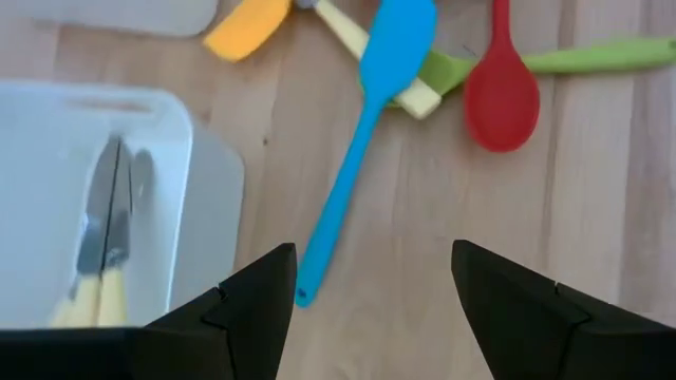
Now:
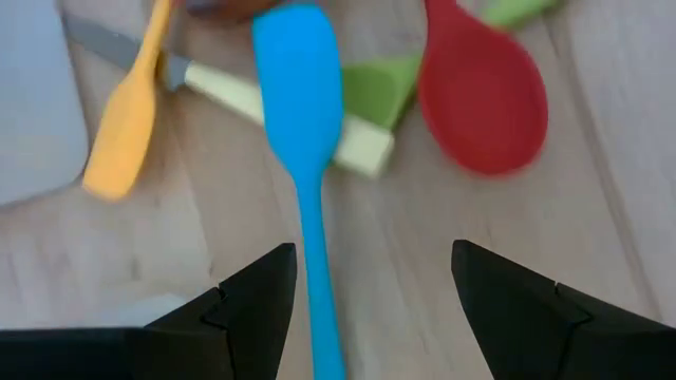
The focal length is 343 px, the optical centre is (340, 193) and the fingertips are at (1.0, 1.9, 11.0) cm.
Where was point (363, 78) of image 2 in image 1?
[436, 60]
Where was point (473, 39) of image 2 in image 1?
[511, 66]
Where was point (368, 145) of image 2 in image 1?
[423, 98]
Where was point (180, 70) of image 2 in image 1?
out of view
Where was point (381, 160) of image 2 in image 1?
[427, 111]
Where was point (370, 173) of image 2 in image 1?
[416, 116]
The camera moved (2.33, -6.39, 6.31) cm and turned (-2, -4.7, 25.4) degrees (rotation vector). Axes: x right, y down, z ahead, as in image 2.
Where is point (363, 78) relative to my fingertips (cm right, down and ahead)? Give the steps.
In image 1: (436, 60)
Lens distortion: small
Corrected for the turn = (436, 60) rotated by (2, 4.7, -25.4) degrees = (396, 8)
Shift in y = 8 - 78 = -70 px
Pixels from centre = 8 - 193 = -185 px
Depth = (focal length * move down - pixels from centre * move ahead) / shift = (343 * (-6.39) - (-185) * 6.31) / (-70) = (-2191.77 - (-1167.35)) / (-70) = -1024.42 / (-70) = 14.6 cm
Right of the camera = (x - centre x) * depth / focal length = (363 - 340) * 14.6 / 343 = 1.0 cm
Down from the camera = (y - centre y) * depth / focal length = (78 - 193) * 14.6 / 343 = -4.9 cm
Offset = (right, down, depth) - fingertips = (1.0, -4.9, 14.6) - (1.0, 1.9, 11.0) = (0.0, -6.8, 3.6) cm
Is that point where the fingertips would close? no
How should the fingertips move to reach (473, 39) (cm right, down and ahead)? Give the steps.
In image 1: (511, 66)
Lens distortion: small
Corrected for the turn = (511, 66) rotated by (2, 4.7, -25.4) degrees = (471, -24)
Shift in y = -24 - 39 = -63 px
Pixels from centre = -24 - 193 = -217 px
Depth = (focal length * move down - pixels from centre * move ahead) / shift = (343 * (-6.39) - (-217) * 6.31) / (-63) = (-2191.77 - (-1369.27)) / (-63) = -822.5 / (-63) = 13.1 cm
Right of the camera = (x - centre x) * depth / focal length = (473 - 340) * 13.1 / 343 = 5.1 cm
Down from the camera = (y - centre y) * depth / focal length = (39 - 193) * 13.1 / 343 = -5.9 cm
Offset = (right, down, depth) - fingertips = (5.1, -5.9, 13.1) - (1.0, 1.9, 11.0) = (4.1, -7.8, 2.1) cm
Is that point where the fingertips would close? no
